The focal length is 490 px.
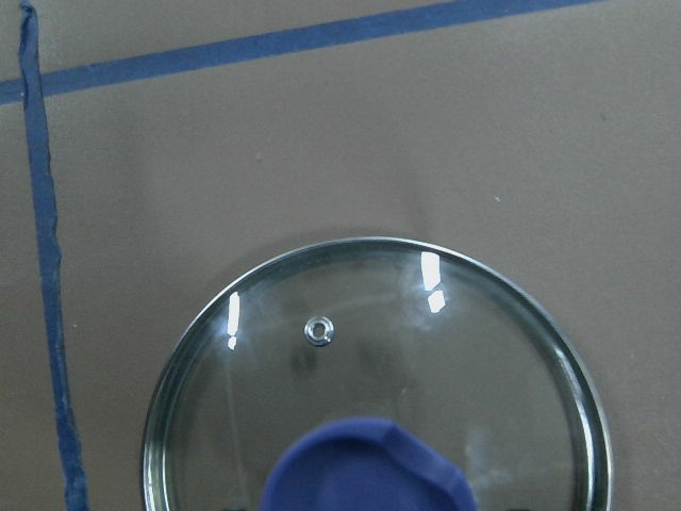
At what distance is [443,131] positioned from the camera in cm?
19.9

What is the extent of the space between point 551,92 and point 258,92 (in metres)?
0.119

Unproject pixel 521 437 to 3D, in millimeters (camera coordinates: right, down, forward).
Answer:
(69, 68, 189)

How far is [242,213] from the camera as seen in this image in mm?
201

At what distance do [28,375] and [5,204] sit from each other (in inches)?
2.83

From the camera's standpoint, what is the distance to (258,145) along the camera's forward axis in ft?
0.665

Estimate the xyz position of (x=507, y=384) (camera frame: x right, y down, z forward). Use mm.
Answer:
(64, 49, 191)

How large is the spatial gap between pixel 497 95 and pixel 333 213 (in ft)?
0.266

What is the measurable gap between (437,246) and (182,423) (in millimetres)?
123

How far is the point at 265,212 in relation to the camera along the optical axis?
20.1 cm

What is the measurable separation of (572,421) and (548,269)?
0.191ft

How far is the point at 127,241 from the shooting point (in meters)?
0.204

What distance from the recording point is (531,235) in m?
0.195

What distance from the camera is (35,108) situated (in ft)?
0.686

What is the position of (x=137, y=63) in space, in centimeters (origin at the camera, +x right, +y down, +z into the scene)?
(-8.5, -8.2, 20.7)

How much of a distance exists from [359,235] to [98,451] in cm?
13.7

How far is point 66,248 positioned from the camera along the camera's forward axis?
0.205 metres

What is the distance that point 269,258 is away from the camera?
200mm
